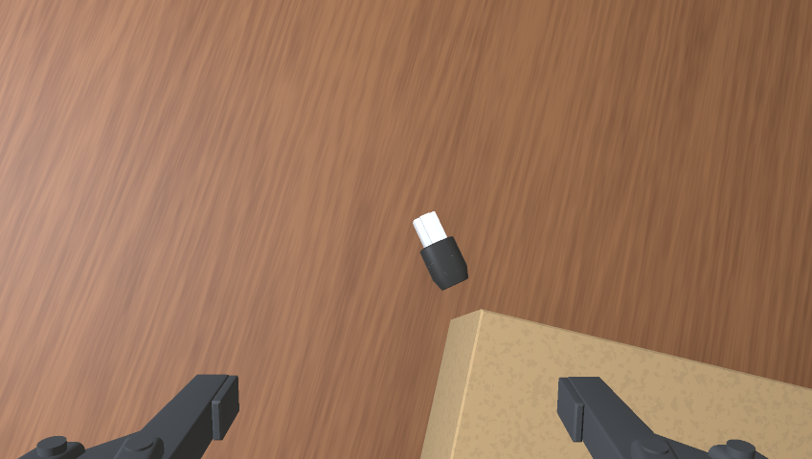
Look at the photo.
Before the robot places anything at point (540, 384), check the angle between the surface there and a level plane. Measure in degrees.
0
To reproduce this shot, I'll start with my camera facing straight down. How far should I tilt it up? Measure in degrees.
12
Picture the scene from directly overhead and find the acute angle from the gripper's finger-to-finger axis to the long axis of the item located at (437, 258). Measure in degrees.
65
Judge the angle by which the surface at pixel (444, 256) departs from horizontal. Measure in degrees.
0
